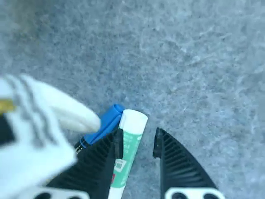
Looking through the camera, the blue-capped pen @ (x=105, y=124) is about 5.9 inches away.
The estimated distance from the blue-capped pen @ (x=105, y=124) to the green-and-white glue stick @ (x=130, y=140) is 1.0 inches.
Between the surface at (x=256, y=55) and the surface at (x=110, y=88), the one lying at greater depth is the surface at (x=110, y=88).
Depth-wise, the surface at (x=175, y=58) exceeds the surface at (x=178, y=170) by 2.1 inches.
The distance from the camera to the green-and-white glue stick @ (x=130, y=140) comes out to 5.6 inches.
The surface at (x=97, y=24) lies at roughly 5.9 inches from the camera.
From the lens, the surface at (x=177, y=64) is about 5.6 inches away.
